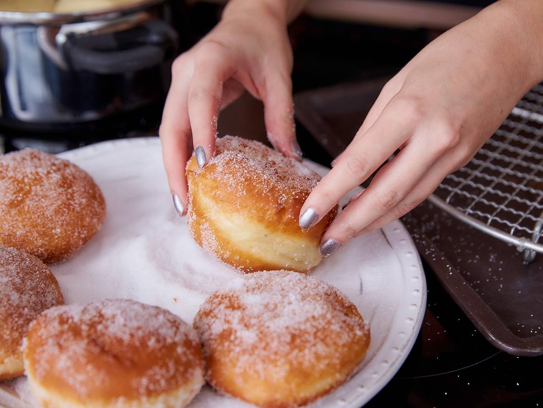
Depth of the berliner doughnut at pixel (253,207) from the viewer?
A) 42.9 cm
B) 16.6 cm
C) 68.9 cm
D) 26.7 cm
A) 42.9 cm
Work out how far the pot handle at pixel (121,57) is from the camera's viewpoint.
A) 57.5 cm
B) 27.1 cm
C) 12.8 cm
A) 57.5 cm
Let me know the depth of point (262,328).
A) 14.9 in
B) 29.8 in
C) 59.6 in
A) 14.9 in
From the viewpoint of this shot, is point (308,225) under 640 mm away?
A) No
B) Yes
B) Yes
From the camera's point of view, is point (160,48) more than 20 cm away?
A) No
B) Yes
B) Yes
